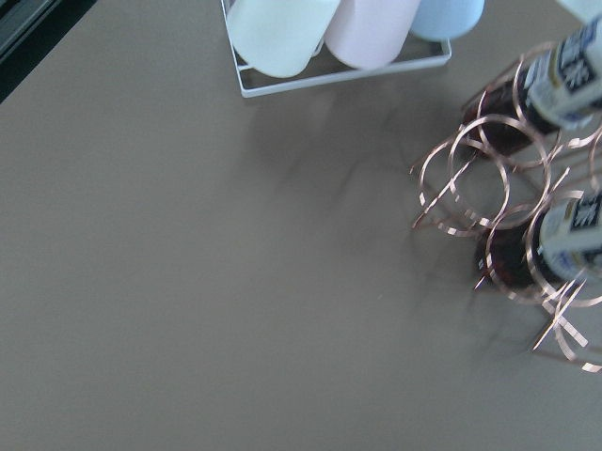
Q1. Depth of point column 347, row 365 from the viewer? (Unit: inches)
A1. approx. 17.7 inches

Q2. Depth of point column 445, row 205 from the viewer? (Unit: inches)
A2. approx. 19.2 inches

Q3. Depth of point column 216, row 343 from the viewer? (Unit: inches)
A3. approx. 17.0 inches

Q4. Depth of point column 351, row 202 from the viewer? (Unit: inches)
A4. approx. 18.5 inches

